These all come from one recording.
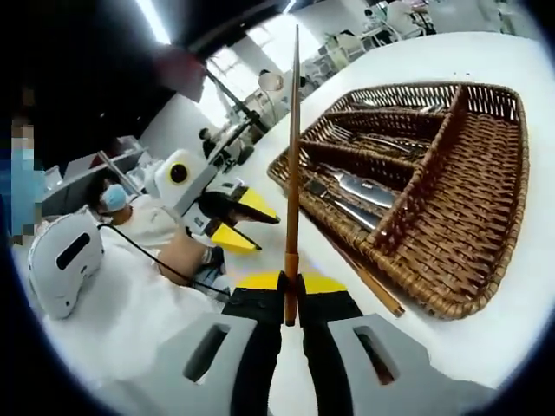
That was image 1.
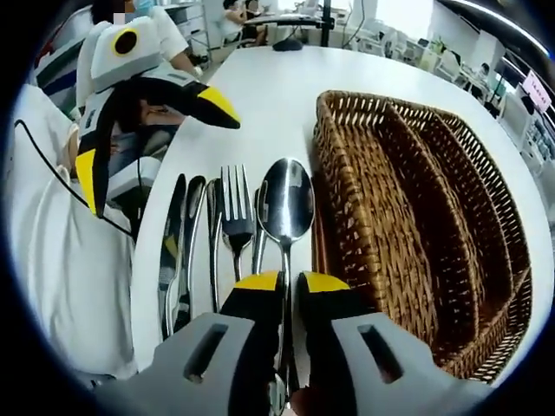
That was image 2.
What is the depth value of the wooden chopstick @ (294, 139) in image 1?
11.6 cm

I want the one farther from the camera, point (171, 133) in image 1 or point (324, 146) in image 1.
point (171, 133) in image 1

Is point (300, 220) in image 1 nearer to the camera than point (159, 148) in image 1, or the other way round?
point (300, 220) in image 1

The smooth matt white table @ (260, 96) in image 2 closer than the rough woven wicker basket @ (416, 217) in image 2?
no

